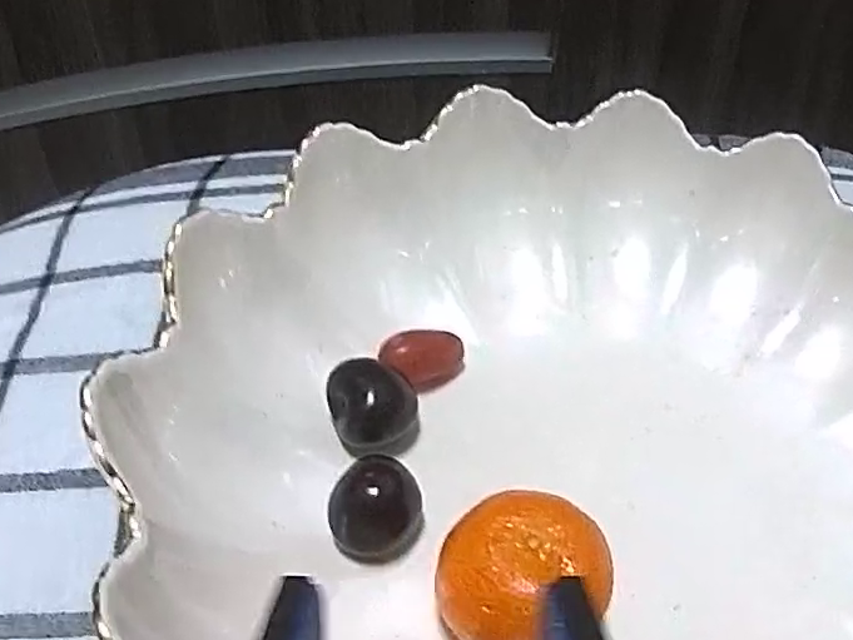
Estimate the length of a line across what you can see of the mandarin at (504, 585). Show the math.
True size: about 4.5 cm
Opposite edges: (446, 628), (592, 521)
Size in pixels = sqrt((592 - 446)^2 + (628 - 521)^2) = 181 px
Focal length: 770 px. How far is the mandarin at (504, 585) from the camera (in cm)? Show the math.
Distance from the camera = focal length * true size / size in pixels = 770 * 4.5 / 181 = 19.1 cm
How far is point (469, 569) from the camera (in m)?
0.181
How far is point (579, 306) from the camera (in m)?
0.283
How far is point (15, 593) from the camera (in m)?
0.209
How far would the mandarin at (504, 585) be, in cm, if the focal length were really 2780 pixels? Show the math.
Distance from the camera = focal length * true size / size in pixels = 2780 * 4.5 / 181 = 69.1 cm
